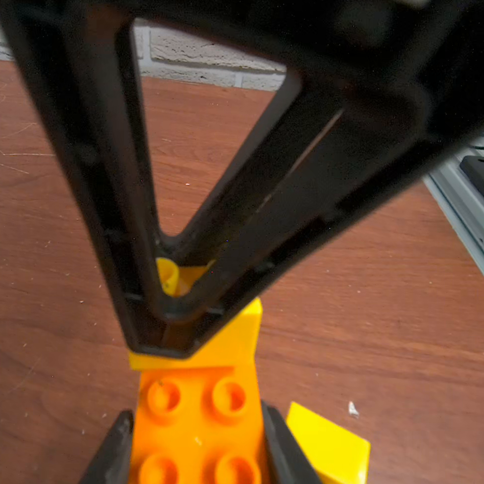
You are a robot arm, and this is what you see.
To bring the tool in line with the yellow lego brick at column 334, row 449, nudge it right.
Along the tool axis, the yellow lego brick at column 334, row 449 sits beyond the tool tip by 1.1 cm.
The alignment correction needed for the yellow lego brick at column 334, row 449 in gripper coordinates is 4.8 cm right and 3.2 cm down.
